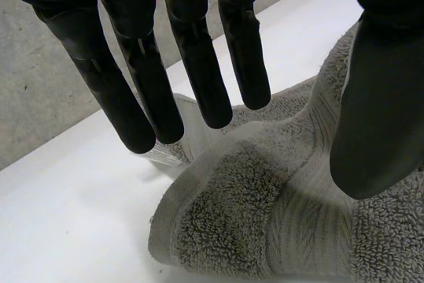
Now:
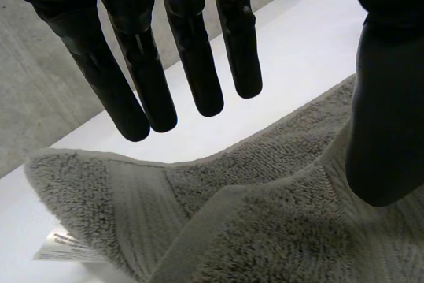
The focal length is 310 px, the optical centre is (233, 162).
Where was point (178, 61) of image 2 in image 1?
hidden
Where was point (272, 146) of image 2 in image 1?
[291, 99]
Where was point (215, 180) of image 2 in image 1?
[247, 119]
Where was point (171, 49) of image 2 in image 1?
hidden
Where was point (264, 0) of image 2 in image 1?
out of view
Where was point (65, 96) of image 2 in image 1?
hidden
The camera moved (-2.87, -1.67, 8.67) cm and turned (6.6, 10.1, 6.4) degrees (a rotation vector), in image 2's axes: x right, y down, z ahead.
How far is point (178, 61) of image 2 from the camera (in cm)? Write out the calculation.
Same point in image 1: hidden, so can't triangulate
Depth ≈ 67.3 cm
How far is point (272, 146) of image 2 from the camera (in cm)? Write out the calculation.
Same point in image 1: (291, 99)
Lens distortion: small
Without the rotation = (291, 99) rotated by (-6.6, -10.1, -6.4) degrees = (230, 133)
Disparity in x = 230 − 272 = -42 px
Pixels from centre = 230 − 233 = -3 px
Depth = (focal length × move right − pixels from centre × move ahead) / disparity = (310 × (-2.87) − (-3) × 8.67) / (-42) = (-889.7 − (-26.01)) / (-42) = -863.69 / (-42) = 20.6 cm
